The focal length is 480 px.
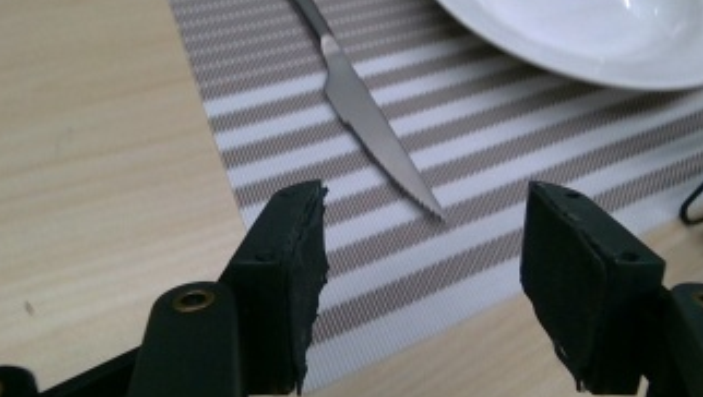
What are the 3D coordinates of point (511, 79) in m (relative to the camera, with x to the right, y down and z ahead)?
(0.092, -0.068, 0.263)

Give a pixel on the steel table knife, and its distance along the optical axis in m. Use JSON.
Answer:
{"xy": [361, 99], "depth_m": 0.246}

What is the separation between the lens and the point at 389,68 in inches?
10.39

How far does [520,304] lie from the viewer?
0.631 ft

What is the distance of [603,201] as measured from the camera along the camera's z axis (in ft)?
0.723

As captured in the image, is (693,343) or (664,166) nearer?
(693,343)

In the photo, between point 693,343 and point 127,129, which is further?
point 127,129

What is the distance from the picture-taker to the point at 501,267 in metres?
0.201

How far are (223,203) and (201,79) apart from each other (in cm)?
7.9

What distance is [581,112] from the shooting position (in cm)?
25.2

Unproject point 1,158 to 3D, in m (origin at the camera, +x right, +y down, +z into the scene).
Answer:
(-0.156, -0.018, 0.223)

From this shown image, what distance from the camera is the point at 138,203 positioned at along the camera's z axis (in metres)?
0.212

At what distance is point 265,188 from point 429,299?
0.088 m

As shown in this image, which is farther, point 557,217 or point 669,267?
point 669,267

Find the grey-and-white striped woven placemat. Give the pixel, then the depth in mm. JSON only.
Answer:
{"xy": [448, 238], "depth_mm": 207}

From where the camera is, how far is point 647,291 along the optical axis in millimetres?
69

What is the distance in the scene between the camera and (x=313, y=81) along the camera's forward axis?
256 millimetres

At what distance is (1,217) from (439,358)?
18.9 centimetres

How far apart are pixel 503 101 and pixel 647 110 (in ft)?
0.277
